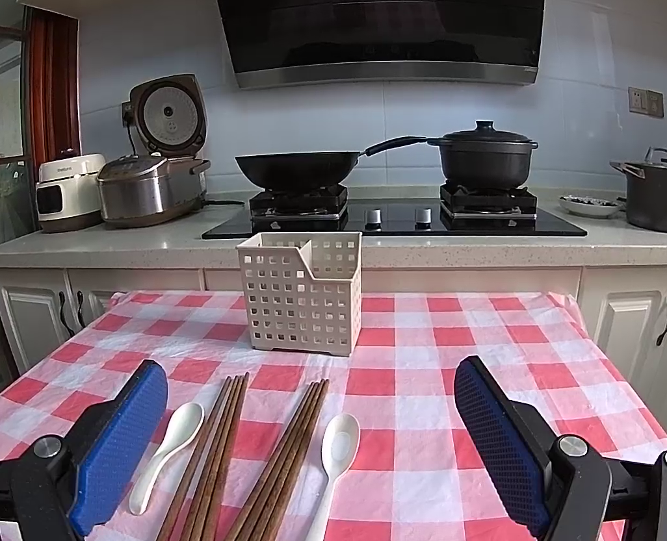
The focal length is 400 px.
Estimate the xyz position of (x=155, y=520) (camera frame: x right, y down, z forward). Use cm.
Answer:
(-14.0, 20.4, 25.5)

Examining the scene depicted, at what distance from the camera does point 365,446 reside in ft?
1.145

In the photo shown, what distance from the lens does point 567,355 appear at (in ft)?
1.524

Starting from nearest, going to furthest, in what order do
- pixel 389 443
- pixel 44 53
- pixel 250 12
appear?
pixel 389 443, pixel 250 12, pixel 44 53

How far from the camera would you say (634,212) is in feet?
2.520

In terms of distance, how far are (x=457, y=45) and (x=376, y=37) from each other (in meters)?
0.225

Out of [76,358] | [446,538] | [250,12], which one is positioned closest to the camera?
[446,538]

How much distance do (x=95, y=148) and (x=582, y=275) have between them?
160.4 centimetres

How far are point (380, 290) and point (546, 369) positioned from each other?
0.341 metres

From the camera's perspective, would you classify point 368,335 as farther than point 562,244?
No

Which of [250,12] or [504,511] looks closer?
[504,511]

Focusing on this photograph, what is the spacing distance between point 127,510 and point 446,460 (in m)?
0.280

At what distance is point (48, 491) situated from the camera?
0.056 meters

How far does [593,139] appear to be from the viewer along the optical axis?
109.0cm

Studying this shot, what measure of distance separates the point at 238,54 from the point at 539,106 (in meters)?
0.941

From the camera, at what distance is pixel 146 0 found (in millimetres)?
1093

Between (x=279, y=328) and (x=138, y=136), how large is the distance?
1.093 meters

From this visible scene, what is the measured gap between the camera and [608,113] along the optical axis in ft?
3.452

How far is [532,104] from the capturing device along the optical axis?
3.574 feet

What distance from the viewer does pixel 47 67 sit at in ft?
3.687

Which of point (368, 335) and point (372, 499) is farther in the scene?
point (368, 335)

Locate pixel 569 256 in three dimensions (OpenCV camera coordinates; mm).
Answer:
(429, -23, 638)

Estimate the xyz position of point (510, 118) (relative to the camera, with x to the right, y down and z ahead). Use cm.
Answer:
(56.3, -47.1, 111.4)
